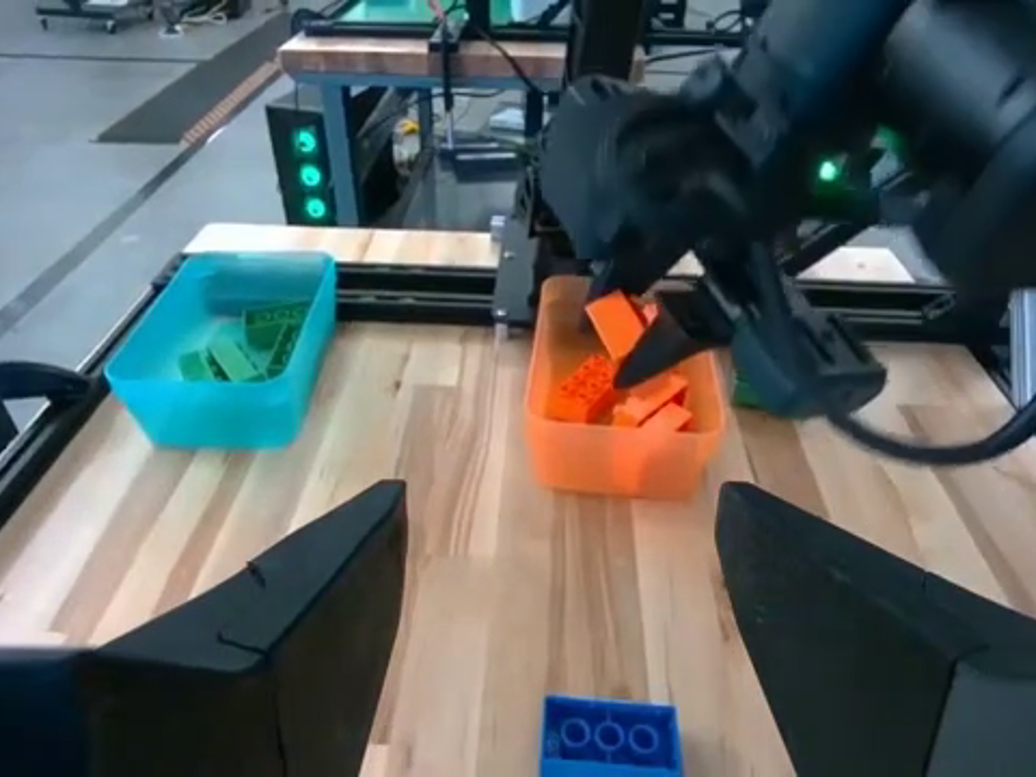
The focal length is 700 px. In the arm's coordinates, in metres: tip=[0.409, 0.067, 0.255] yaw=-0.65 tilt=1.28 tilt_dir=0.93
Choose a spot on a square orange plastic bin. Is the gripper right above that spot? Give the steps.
Square orange plastic bin: at (620, 450)
Spot straight below the gripper: below the image
Gap right in the image ≈ 0.055 m
Gap up in the image ≈ 0.259 m
Image right, in the arm's axes = (cos(yaw), sin(yaw)) = (cos(-0.65), sin(-0.65)) = (0.796, -0.605)
Image up, in the arm's axes = (-sin(yaw), cos(yaw)) = (0.605, 0.796)
Move = gap right × image right + gap up × image up = 0.055 × (0.796, -0.605) + 0.259 × (0.605, 0.796) = (0.200, 0.173) m
Goal = tip + move = (0.409, 0.067) + (0.200, 0.173) = (0.609, 0.240) m
Distance to move = √(0.200² + 0.173²) = 0.264 m
Lined up (within 0.02 m)? 0.264 ≥ 0.02, so no
